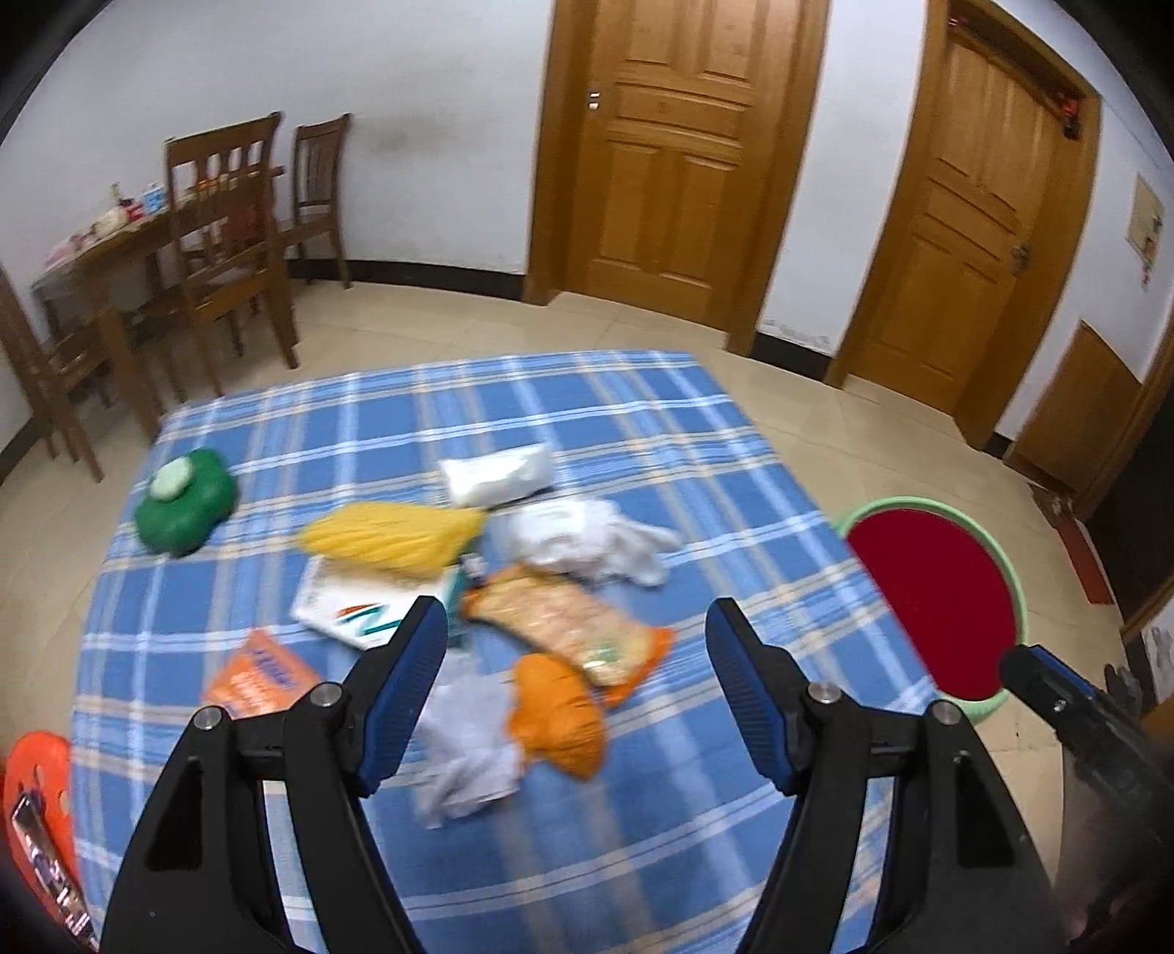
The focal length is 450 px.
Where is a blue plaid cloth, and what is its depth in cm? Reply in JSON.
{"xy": [658, 853], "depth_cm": 14.9}
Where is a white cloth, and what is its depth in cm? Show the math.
Position in the image: (585, 538)
Edges: (505, 518), (658, 555)
Apparent span = sqrt((658 - 505)**2 + (555 - 518)**2) = 157 px
Real span ~ 8.4 cm
Depth = focal length * real span / apparent span = 450 * 8.4 / 157 = 24.1 cm
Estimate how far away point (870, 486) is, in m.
1.236
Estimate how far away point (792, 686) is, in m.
0.076
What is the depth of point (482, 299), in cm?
185.1
